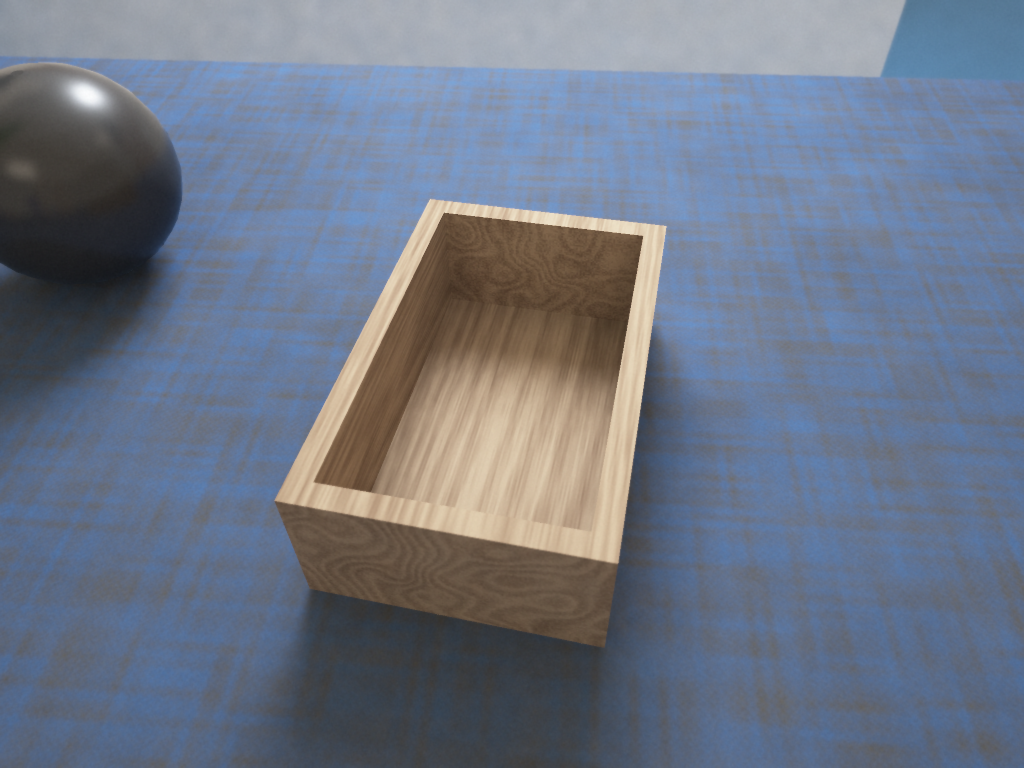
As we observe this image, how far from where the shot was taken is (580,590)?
15.6 cm

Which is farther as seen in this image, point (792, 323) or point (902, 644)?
point (792, 323)

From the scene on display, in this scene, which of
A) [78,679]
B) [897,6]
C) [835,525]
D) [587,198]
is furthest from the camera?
[897,6]

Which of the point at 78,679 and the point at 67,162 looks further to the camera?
the point at 67,162

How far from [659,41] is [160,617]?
2.028 feet

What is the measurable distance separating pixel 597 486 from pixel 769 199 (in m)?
0.152

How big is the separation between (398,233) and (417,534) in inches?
5.97

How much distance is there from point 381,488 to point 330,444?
35mm

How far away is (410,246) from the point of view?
21.5 cm

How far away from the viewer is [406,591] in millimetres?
173

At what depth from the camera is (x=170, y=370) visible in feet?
0.765

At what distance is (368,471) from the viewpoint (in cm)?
19.4

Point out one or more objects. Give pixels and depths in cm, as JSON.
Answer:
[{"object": "tray", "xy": [486, 424], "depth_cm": 21.3}]

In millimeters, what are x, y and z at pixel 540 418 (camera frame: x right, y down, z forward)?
(8, 9, 214)

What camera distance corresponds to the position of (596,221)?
222mm

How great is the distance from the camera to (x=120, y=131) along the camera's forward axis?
0.743ft

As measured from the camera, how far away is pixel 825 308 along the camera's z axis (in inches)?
9.77

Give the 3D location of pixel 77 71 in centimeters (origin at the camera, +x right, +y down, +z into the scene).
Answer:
(-12.8, -9.2, 23.0)
